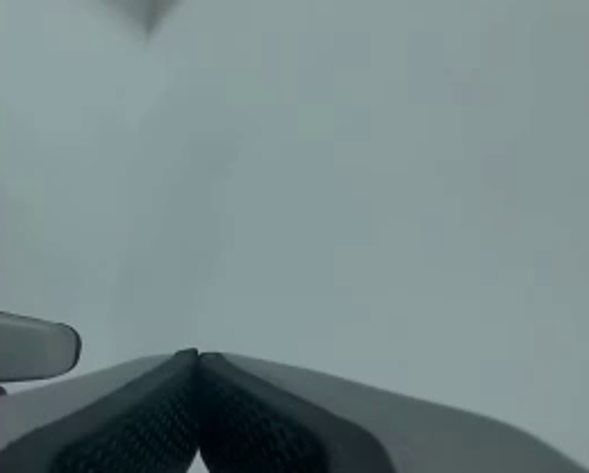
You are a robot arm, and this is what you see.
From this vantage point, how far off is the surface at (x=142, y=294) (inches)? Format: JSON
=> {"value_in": 18.0}
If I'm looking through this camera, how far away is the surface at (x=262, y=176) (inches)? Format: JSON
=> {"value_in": 16.3}
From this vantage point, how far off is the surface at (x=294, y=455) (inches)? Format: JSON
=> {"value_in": 2.9}
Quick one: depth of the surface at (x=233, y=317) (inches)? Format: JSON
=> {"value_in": 15.8}
